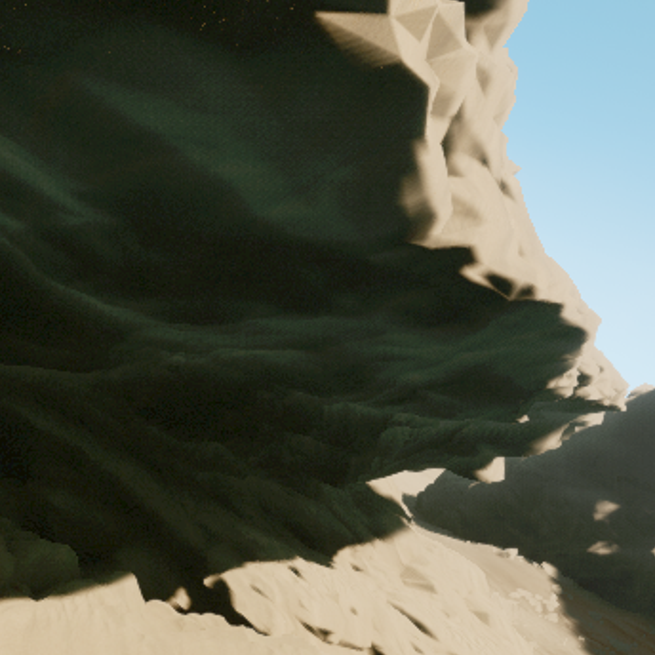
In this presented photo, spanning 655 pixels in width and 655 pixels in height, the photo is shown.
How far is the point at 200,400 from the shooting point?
14443 millimetres

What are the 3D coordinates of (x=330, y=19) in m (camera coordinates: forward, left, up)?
(3.10, -0.02, 1.67)

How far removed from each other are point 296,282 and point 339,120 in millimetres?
3418

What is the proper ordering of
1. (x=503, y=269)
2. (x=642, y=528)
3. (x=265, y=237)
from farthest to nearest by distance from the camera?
1. (x=642, y=528)
2. (x=503, y=269)
3. (x=265, y=237)

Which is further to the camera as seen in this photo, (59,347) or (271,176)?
(59,347)

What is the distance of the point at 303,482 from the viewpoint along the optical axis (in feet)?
61.0

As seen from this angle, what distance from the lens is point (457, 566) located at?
22639mm

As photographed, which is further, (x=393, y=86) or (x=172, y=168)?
(x=172, y=168)

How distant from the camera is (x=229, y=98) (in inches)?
150

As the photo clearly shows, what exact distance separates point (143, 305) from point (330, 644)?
9945 millimetres

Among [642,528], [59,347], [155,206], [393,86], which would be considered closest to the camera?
[393,86]

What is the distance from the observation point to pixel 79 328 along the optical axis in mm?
9667

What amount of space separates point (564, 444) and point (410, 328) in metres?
60.7

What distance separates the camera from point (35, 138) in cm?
422

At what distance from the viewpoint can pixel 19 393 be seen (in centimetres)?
1560

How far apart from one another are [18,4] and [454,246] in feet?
18.0

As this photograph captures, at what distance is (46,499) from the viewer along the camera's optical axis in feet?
44.1

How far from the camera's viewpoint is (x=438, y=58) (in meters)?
4.82

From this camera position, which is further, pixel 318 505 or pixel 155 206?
pixel 318 505

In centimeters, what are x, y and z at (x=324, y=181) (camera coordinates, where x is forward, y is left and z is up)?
(575, 4, 142)

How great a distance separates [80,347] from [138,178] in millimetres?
5890

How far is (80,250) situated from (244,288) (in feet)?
6.55

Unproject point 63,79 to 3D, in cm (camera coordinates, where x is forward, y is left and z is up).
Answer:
(345, 163, 153)
